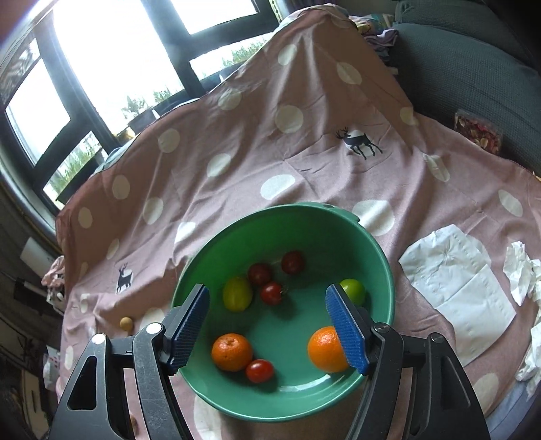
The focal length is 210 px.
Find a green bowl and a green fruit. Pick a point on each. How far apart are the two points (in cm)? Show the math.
Green bowl: pixel (338, 249), depth ~ 21.0 cm
Green fruit: pixel (237, 295), depth ~ 22.5 cm
Gap across the image ~ 12.0 cm
Depth gap = 22.5 - 21.0 = 1.5 cm
Distance = sqrt(gap across the image**2 + depth gap**2) = sqrt(12.0**2 + 1.5**2) = 12.1 cm
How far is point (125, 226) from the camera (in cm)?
48.7
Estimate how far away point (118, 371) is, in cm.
5.4
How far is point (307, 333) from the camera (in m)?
0.197
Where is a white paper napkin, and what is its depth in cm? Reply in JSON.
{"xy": [444, 265], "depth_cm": 18.0}
